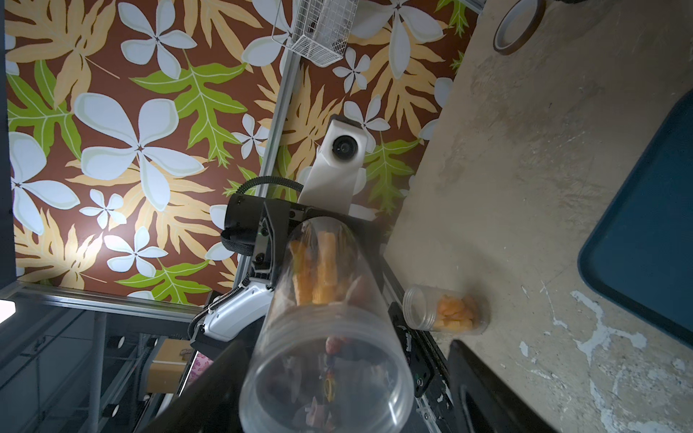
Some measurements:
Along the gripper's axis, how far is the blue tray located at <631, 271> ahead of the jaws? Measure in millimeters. Around 143 millimeters to go.
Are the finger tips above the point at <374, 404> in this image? Yes.
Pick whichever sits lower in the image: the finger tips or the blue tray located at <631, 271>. The finger tips are lower in the image.
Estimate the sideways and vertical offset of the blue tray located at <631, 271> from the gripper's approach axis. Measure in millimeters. Move 299 millimeters right and 75 millimeters down.
